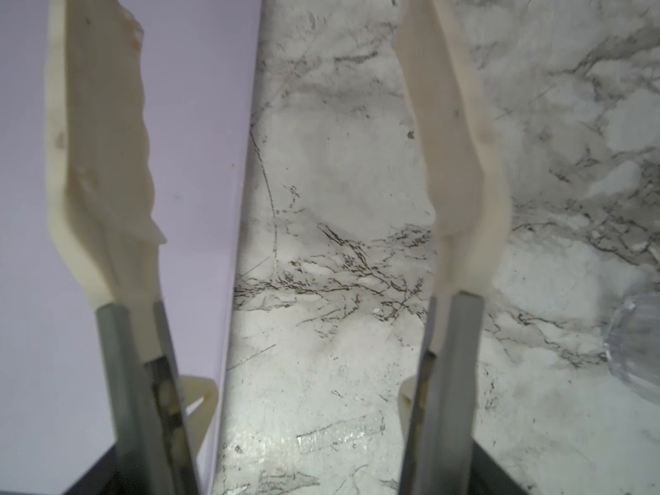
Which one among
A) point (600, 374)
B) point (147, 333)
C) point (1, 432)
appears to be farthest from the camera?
point (600, 374)

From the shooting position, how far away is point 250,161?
0.19 m

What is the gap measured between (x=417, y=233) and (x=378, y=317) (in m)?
0.06

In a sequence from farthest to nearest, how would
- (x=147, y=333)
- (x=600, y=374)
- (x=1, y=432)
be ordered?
1. (x=600, y=374)
2. (x=1, y=432)
3. (x=147, y=333)

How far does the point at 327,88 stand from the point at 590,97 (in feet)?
0.60

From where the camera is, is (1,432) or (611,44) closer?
(1,432)

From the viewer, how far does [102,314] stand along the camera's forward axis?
62 millimetres

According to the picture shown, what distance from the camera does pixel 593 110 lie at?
8.83 inches

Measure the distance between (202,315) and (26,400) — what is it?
4.73 inches

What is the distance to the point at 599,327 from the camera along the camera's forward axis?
0.732ft

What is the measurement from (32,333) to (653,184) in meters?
0.42

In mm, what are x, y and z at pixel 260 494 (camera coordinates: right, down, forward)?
(-45, 148, 195)

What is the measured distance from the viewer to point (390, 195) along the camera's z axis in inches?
8.13

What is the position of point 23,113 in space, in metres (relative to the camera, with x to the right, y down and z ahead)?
(-0.199, -0.081, 0.171)

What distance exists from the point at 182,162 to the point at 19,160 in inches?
4.09

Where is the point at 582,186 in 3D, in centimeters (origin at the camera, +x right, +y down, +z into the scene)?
(17.1, -3.9, 22.3)

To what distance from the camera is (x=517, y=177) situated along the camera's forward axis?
21.8 cm

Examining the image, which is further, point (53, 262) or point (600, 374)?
point (600, 374)

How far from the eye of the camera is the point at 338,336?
20.1 centimetres

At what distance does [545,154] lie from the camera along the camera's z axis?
0.22 m

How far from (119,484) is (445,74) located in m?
0.11

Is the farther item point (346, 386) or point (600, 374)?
point (600, 374)

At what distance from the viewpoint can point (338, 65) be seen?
20.3 centimetres
